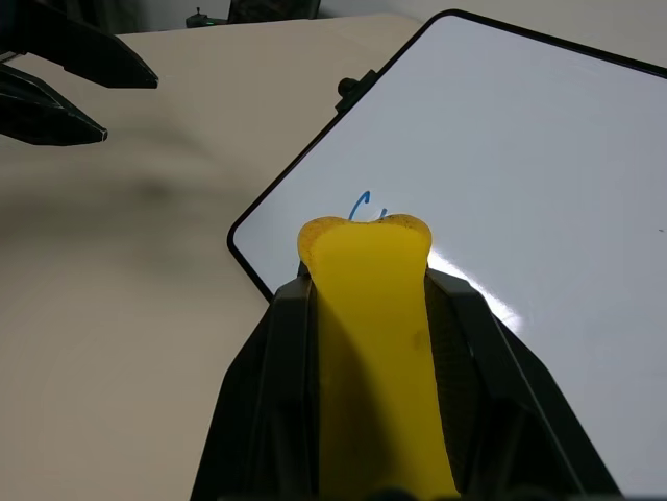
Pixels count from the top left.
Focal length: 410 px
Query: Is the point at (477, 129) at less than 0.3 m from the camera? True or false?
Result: true
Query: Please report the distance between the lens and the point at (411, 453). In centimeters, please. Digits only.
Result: 8.0
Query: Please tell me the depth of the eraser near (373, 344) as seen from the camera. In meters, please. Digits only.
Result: 0.089
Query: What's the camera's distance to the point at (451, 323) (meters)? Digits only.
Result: 0.078
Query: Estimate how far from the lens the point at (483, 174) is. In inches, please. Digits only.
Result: 7.7
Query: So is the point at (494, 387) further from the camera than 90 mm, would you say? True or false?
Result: false
